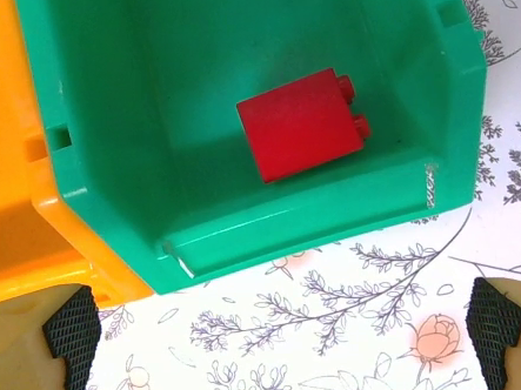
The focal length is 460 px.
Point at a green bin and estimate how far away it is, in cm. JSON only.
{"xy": [451, 81], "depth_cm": 12.3}
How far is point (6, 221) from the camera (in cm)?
21.1
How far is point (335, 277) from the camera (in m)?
0.19
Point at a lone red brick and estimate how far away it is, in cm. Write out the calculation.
Pixel: (300, 126)
Edges: (250, 145), (349, 107)
Span in the image = sqrt((349 - 250)^2 + (145 - 107)^2) = 106 px
Physical span: about 3.9 cm
Depth = focal length * physical span / span in the image = 460 * 3.9 / 106 = 16.9 cm
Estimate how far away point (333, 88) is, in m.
0.17
